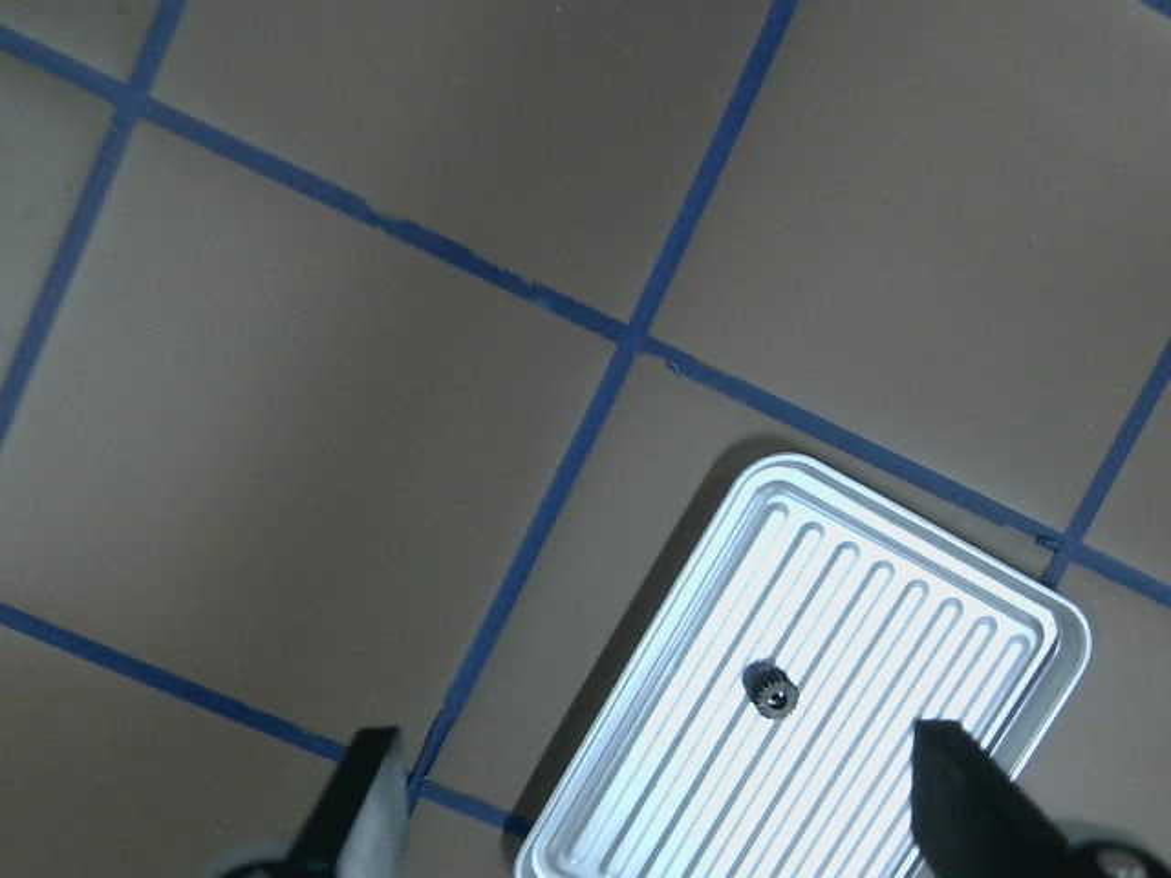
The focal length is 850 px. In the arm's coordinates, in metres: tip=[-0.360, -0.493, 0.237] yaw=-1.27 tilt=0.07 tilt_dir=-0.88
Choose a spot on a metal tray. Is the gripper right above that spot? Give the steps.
Metal tray: pixel (880, 606)
Going straight down, the gripper lands at: (585, 518)
Error right in the image: about 0.142 m
Error up in the image: about -0.046 m
Image right, in the arm's axes = (cos(yaw), sin(yaw)) = (cos(-1.27), sin(-1.27)) = (0.296, -0.955)
Image up, in the arm's axes = (-sin(yaw), cos(yaw)) = (0.955, 0.296)
Move = error right * image right + error up * image up = 0.142 * (0.296, -0.955) + (-0.046) * (0.955, 0.296) = (-0.002, -0.149) m
New position = tip + move = (-0.360, -0.493) + (-0.002, -0.149) = (-0.362, -0.642) m
Distance to move = sqrt((-0.002)^2 + (-0.149)^2) = 0.149 m
Lined up (within 0.02 m)? 0.149 >= 0.02, so no
